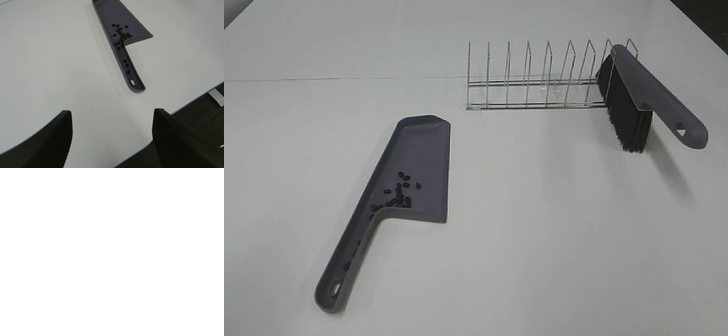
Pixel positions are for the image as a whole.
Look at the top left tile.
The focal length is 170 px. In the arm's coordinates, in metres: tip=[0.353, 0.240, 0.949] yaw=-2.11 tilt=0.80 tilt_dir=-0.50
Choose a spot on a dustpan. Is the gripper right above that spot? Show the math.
Dustpan: pixel (119, 17)
Where the gripper would land: (112, 143)
Gap right in the picture ~ 0.018 m
Gap up in the picture ~ 0.336 m
Picture right, in the arm's axes = (cos(yaw), sin(yaw)) = (cos(-2.11), sin(-2.11)) = (-0.513, -0.858)
Picture up, in the arm's axes = (-sin(yaw), cos(yaw)) = (0.858, -0.513)
Move = gap right * picture right + gap up * picture up = 0.018 * (-0.513, -0.858) + 0.336 * (0.858, -0.513) = (0.279, -0.188) m
Target = tip + move = (0.353, 0.240) + (0.279, -0.188) = (0.632, 0.052) m
Distance to move = sqrt(0.279**2 + (-0.188)**2) = 0.336 m
Lined up (within 0.02 m)? 0.336 >= 0.02, so no
